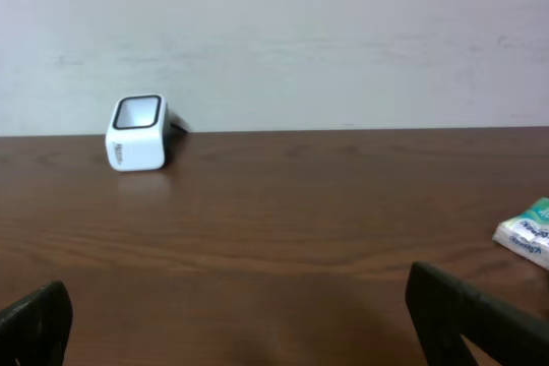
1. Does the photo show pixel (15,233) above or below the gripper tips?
Above
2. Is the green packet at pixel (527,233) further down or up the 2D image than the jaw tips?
Up
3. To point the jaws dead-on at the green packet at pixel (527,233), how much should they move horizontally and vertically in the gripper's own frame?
27.3 cm to the right / 9.7 cm down
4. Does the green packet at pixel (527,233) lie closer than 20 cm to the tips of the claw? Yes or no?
No
